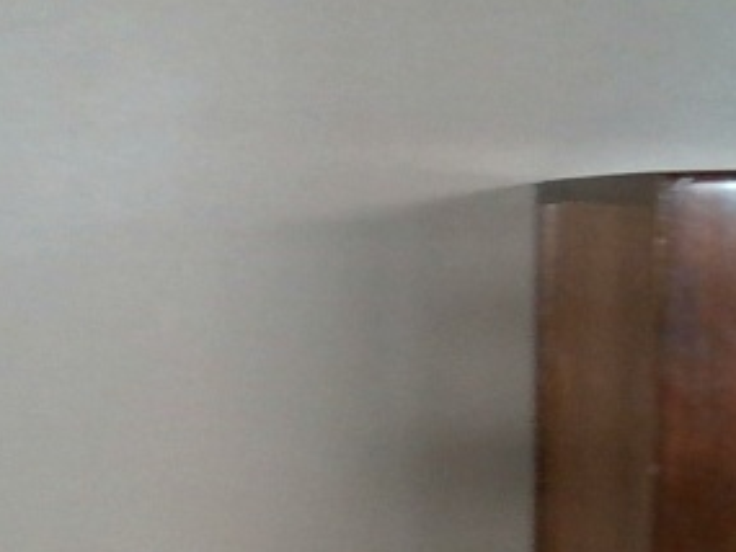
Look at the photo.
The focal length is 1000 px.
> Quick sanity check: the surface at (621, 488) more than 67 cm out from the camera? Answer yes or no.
no
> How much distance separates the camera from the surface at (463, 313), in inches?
About 23.4 in from the camera.
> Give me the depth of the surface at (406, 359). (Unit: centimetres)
Looks like 59.4 cm.
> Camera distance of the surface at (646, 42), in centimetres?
58.9 cm from the camera.
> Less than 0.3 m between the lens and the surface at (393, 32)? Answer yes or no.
no
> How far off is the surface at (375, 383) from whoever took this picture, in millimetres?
Close to 594 mm.
